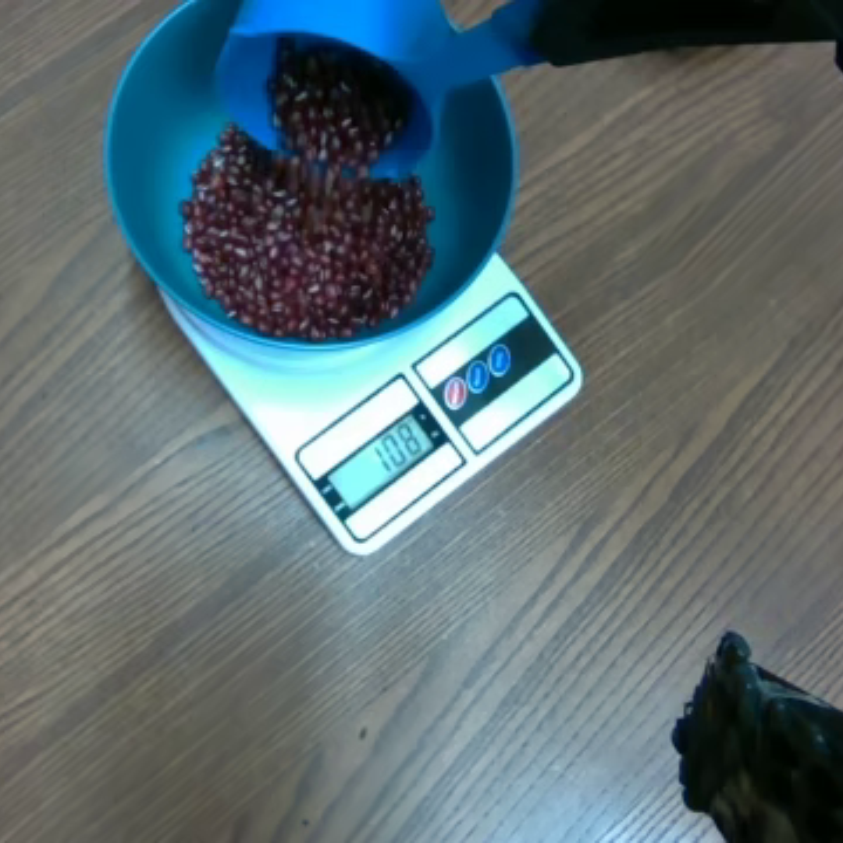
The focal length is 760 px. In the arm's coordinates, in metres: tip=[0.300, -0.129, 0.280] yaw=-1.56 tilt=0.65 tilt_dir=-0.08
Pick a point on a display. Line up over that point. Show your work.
Display: pixel (401, 446)
Spot straight below the gripper: (304, 600)
Error right in the image ≈ 0.046 m
Error up in the image ≈ 0.075 m
Image right, in the arm's axes = (cos(yaw), sin(yaw)) = (cos(-1.56), sin(-1.56)) = (0.011, -1.000)
Image up, in the arm's axes = (-sin(yaw), cos(yaw)) = (1.000, 0.011)
Move = error right · image right + error up · image up = 0.046 · (0.011, -1.000) + 0.075 · (1.000, 0.011) = (0.076, -0.045) m
Target = tip + move = (0.300, -0.129) + (0.076, -0.045) = (0.376, -0.174) m
Length of the move = √(0.076² + (-0.045)²) = 0.088 m
Already lined up (within 0.02 m)? 0.088 ≥ 0.02, so no
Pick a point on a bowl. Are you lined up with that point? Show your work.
Bowl: pixel (167, 115)
Spot straight below the gripper: (304, 600)
Error right in the image ≈ -0.066 m
Error up in the image ≈ 0.213 m
Image right, in the arm's axes = (cos(yaw), sin(yaw)) = (cos(-1.56), sin(-1.56)) = (0.011, -1.000)
Image up, in the arm's axes = (-sin(yaw), cos(yaw)) = (1.000, 0.011)
Move = error right · image right + error up · image up = -0.066 · (0.011, -1.000) + 0.213 · (1.000, 0.011) = (0.212, 0.068) m
Target = tip + move = (0.300, -0.129) + (0.212, 0.068) = (0.512, -0.061) m
Length of the move = √(0.212² + 0.068²) = 0.223 m
Lined up (within 0.02 m)? 0.223 ≥ 0.02, so no
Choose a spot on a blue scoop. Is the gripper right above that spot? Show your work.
Blue scoop: pixel (490, 50)
Spot straight below the gripper: (304, 600)
Error right in the image ≈ 0.051 m
Error up in the image ≈ 0.169 m
Image right, in the arm's axes = (cos(yaw), sin(yaw)) = (cos(-1.56), sin(-1.56)) = (0.011, -1.000)
Image up, in the arm's axes = (-sin(yaw), cos(yaw)) = (1.000, 0.011)
Move = error right · image right + error up · image up = 0.051 · (0.011, -1.000) + 0.169 · (1.000, 0.011) = (0.170, -0.049) m
Target = tip + move = (0.300, -0.129) + (0.170, -0.049) = (0.470, -0.178) m
Length of the move = √(0.170² + (-0.049)²) = 0.177 m
Lined up (within 0.02 m)? 0.177 ≥ 0.02, so no
